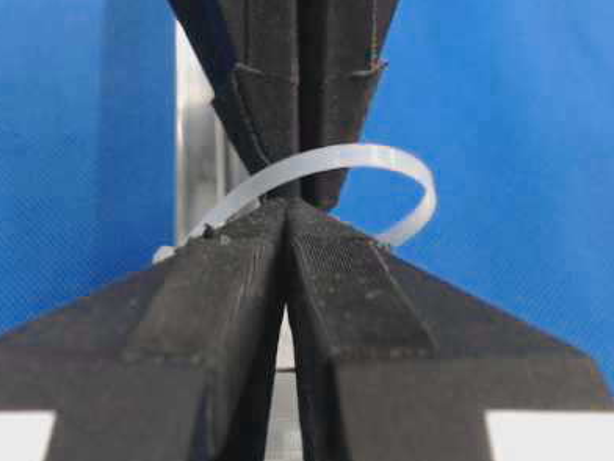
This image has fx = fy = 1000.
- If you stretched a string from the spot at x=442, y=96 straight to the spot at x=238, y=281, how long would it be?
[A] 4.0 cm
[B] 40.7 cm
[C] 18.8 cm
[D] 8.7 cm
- [C]
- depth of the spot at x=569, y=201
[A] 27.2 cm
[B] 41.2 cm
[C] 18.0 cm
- [A]
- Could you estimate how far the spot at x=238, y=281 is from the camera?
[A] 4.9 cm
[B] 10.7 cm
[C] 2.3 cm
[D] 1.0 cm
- [B]
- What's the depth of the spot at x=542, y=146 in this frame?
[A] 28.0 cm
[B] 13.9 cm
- [A]
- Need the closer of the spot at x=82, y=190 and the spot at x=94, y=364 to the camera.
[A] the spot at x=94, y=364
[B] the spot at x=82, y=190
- [A]
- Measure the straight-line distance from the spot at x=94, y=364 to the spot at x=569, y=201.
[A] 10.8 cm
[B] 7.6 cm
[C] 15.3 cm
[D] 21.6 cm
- [D]
